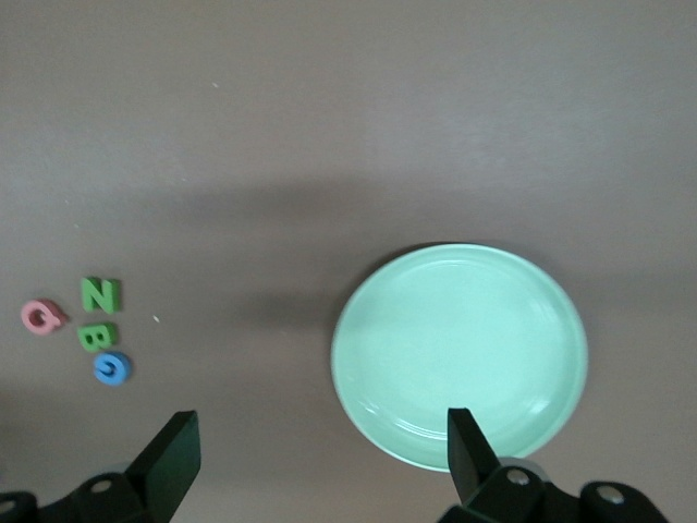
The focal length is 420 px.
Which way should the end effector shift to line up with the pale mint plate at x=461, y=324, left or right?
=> The pale mint plate at x=461, y=324? right.
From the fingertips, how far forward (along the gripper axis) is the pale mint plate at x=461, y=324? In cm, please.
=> Approximately 18.7 cm.
